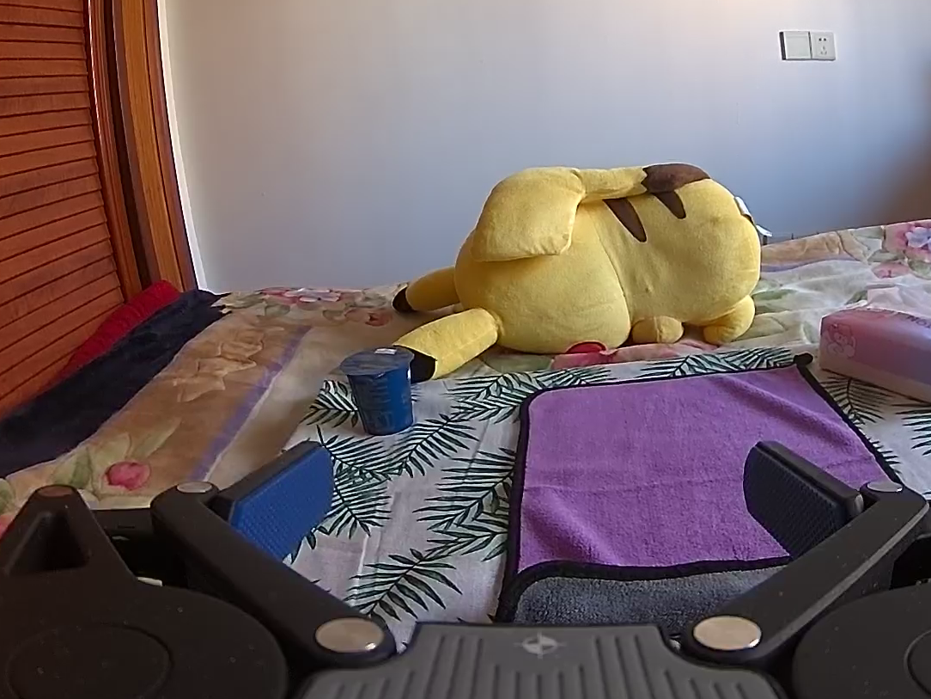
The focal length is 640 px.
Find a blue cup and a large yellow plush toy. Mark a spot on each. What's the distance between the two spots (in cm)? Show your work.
Blue cup: at (381, 388), depth ≈ 53.2 cm
Large yellow plush toy: at (572, 256), depth ≈ 71.8 cm
Offset in the image plane ≈ 21.0 cm
Depth offset = 71.8 - 53.2 = 18.6 cm
Total distance = √(offset in the image plane² + depth offset²) = √(21.0² + 18.6²) = 28.1 cm
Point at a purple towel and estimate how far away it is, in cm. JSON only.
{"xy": [629, 469], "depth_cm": 45.5}
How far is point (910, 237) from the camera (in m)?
0.97
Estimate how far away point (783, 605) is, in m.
0.06
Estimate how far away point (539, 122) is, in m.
1.65
